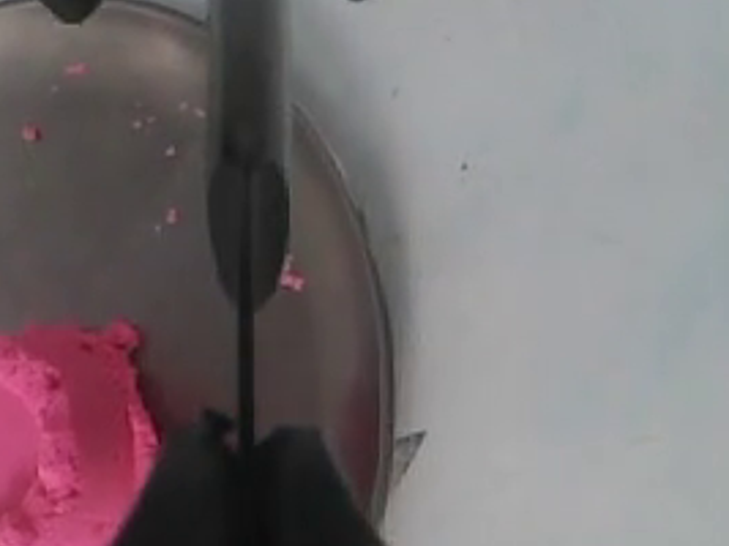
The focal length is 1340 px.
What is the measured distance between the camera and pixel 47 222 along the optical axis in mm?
400

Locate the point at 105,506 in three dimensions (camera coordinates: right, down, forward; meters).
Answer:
(-0.066, 0.059, 0.343)

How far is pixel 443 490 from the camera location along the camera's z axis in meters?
0.334

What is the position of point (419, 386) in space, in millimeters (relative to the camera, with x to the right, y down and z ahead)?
(13, 28, 343)

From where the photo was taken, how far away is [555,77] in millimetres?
349

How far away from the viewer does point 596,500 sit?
320mm

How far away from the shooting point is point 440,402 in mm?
340

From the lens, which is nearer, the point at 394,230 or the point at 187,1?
the point at 394,230

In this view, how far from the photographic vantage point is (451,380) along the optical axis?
34.0 cm

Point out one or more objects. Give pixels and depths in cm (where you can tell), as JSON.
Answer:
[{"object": "blade", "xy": [244, 367]}, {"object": "dough", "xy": [9, 473], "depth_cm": 33.9}]

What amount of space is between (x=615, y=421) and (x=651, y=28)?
3.87 inches

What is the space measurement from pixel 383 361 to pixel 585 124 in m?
0.078

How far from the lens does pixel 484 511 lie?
0.329m

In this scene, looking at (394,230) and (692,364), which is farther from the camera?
(394,230)

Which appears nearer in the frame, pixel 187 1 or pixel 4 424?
pixel 4 424

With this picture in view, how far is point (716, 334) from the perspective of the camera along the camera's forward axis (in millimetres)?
318

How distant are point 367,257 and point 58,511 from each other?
3.92 inches

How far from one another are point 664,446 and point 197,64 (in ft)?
0.539
